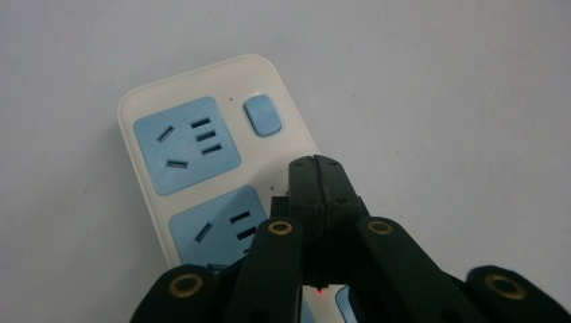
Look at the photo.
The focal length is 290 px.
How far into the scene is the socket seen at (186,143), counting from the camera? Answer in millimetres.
Roughly 118 mm.
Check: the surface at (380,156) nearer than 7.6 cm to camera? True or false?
false
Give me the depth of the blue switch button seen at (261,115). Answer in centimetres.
The camera is 12.5 cm from the blue switch button seen at (261,115).
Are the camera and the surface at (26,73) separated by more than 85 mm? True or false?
true
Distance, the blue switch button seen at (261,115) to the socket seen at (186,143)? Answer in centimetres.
~3.3 cm
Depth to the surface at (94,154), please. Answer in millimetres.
Maybe 140 mm.
